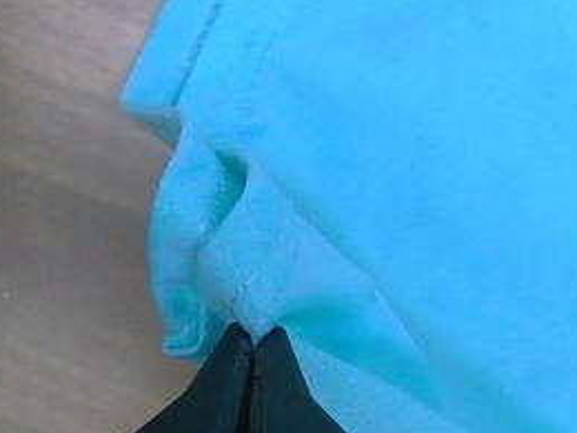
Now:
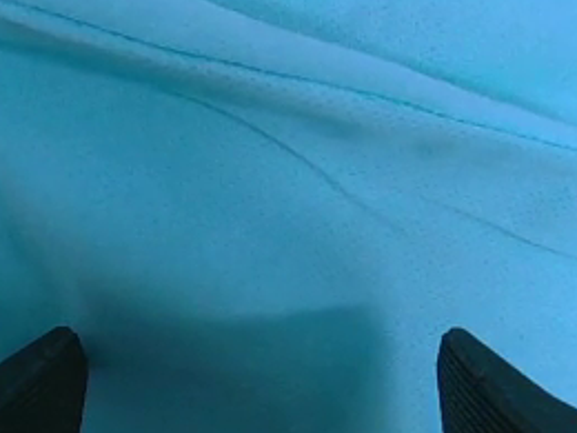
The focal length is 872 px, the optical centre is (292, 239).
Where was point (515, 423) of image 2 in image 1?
on the gripper
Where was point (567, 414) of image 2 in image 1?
on the gripper
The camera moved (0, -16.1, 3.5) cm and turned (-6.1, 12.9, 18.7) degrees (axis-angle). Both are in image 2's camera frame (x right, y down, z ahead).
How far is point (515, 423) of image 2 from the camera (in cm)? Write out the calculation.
Same point in image 1: it moves with the camera, so can't triangulate
Depth ~ 9.9 cm
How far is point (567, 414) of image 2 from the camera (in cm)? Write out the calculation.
Same point in image 1: it moves with the camera, so can't triangulate
Depth ~ 10.3 cm
